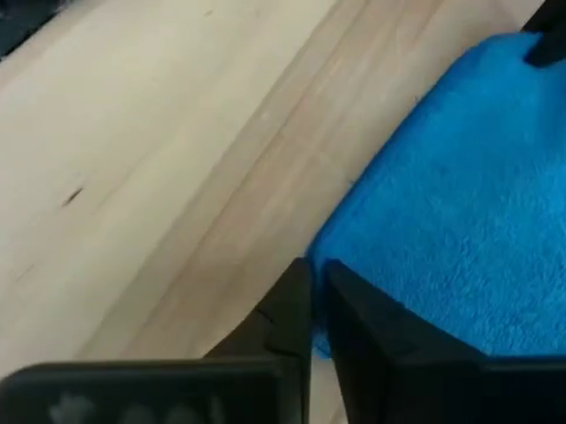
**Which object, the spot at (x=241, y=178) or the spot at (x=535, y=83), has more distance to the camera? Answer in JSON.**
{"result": "spot at (x=535, y=83)"}

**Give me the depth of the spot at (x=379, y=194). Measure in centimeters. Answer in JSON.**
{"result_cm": 12.0}

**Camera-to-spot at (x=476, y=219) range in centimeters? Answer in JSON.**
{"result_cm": 12.4}

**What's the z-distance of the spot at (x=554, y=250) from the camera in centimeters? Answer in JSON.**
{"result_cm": 12.5}

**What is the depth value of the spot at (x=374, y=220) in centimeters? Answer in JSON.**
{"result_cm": 11.8}

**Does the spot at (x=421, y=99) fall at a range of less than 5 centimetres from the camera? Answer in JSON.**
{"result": false}

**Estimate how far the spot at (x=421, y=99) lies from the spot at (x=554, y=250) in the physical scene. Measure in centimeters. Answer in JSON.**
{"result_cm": 6.7}

